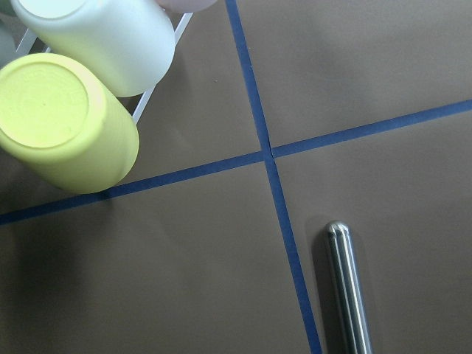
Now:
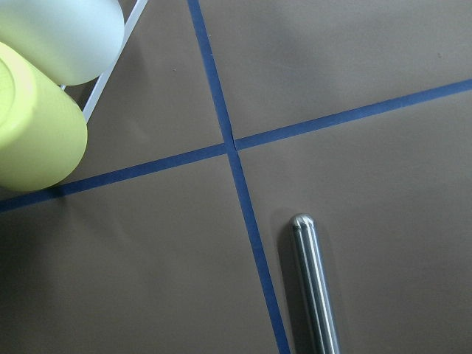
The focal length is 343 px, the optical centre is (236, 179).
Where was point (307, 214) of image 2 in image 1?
[342, 222]
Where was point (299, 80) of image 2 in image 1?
[335, 90]
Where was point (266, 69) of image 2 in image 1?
[303, 80]
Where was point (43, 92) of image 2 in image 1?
[109, 105]
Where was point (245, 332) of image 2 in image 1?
[279, 335]
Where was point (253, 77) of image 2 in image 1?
[290, 88]
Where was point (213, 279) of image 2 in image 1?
[249, 281]
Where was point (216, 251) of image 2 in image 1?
[252, 255]
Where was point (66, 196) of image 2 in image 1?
[113, 198]
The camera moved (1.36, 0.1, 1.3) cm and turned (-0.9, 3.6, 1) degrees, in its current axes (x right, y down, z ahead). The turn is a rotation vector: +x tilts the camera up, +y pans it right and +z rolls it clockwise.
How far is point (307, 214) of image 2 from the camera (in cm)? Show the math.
Match in image 1: (342, 222)
Lens distortion: small
Without the rotation = (342, 222) rotated by (0.9, -3.6, -1) degrees = (319, 214)
Parallax in x = 319 - 307 = 12 px
Pixels from centre = 319 - 236 = 83 px
Depth = (focal length · move right - pixels from centre · move ahead) / parallax = (343 · 1.36 - 83 · 1.3) / 12 = (466.48 - 107.9) / 12 = 358.58 / 12 = 29.9 cm
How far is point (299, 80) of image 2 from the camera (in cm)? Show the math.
Match in image 1: (335, 90)
Lens distortion: small
Without the rotation = (335, 90) rotated by (0.9, -3.6, -1) degrees = (311, 84)
Parallax in x = 311 - 299 = 12 px
Pixels from centre = 311 - 236 = 75 px
Depth = (focal length · move right - pixels from centre · move ahead) / parallax = (343 · 1.36 - 75 · 1.3) / 12 = (466.48 - 97.5) / 12 = 368.98 / 12 = 30.7 cm
